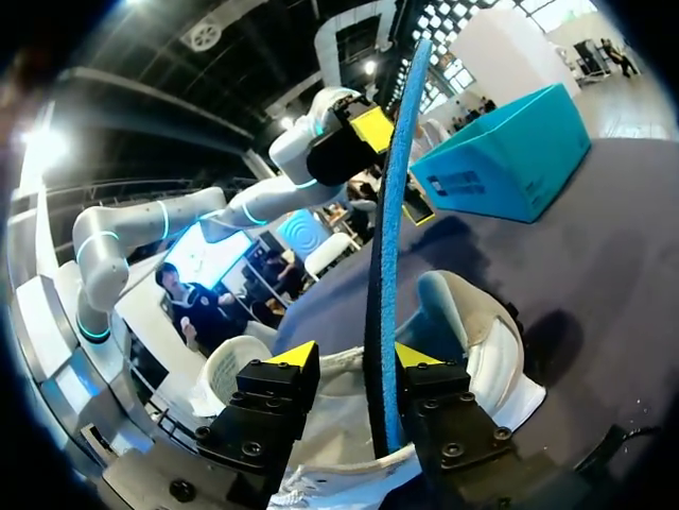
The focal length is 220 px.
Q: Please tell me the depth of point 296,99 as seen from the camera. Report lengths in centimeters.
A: 487.9 cm
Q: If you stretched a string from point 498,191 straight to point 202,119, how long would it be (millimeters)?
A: 5630 mm
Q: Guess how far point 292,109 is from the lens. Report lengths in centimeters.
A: 514.8 cm
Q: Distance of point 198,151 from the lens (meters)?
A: 4.017 m
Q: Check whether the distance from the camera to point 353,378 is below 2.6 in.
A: No
